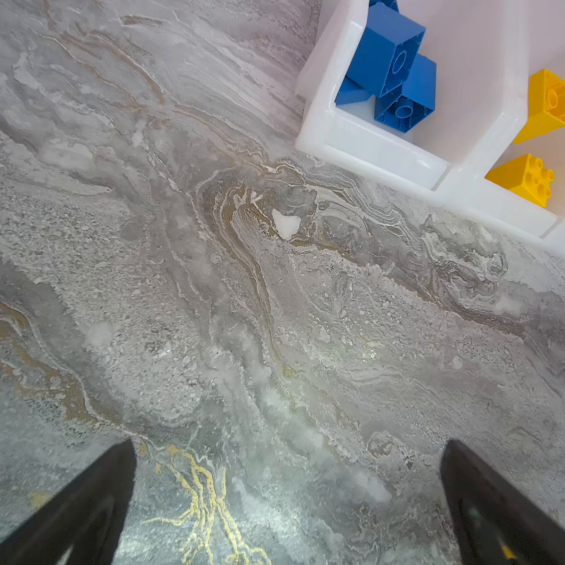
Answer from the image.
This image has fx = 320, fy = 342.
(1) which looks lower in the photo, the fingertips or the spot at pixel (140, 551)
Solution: the spot at pixel (140, 551)
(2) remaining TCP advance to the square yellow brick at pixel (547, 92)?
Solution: 20.6 cm
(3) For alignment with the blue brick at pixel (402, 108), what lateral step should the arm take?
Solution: right by 9.3 cm
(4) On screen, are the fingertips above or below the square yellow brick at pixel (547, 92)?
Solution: below
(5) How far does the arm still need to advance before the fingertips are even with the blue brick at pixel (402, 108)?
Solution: 21.4 cm
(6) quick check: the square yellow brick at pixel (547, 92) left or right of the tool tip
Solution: right
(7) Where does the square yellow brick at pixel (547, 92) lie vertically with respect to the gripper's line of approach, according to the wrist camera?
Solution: up by 9.6 cm
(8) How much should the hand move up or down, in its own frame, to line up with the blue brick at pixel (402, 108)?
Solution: up by 8.6 cm
